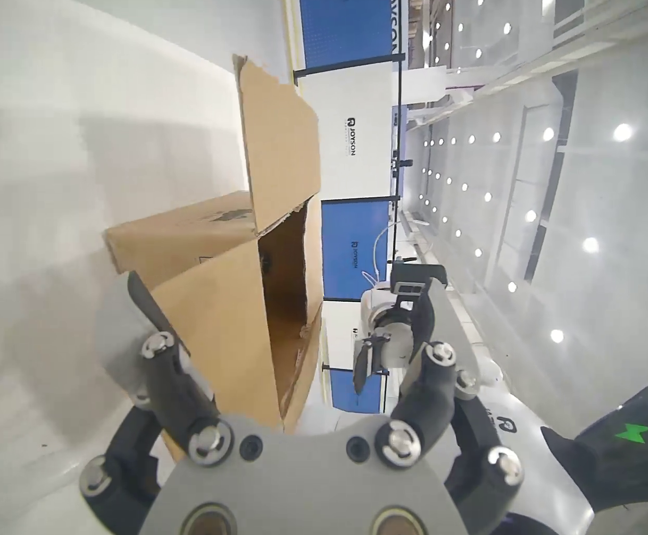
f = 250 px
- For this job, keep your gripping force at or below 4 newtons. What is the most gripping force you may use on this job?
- I may use at most 4 newtons.
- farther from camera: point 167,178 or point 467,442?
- Point 167,178 is the farther one.
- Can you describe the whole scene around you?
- An open brown cardboard box sits on a pale surface just beyond my grey and black gripper. Behind it are blue and white panels with JOYSON branding, along with parts of a white and black robot. The view is turned sideways, so the bright ceiling lights of a large hall appear on the right.
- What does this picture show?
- It shows a gripper in front of an open brown cardboard box in a large, brightly lit hall with blue and white panels and robot parts in view.
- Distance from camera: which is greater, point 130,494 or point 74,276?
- I'd go with point 74,276.
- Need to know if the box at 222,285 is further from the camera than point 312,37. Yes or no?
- no
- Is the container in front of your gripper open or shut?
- It is open, with its flaps spread out.
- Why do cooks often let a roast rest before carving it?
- Resting helps the meat hold on to more of its juices when it is cut.
